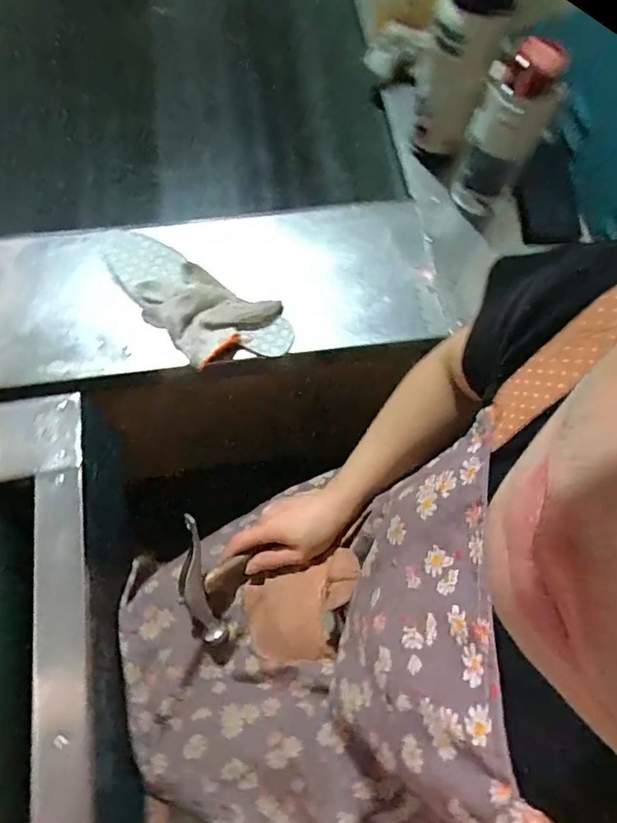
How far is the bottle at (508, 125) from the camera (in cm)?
60.0
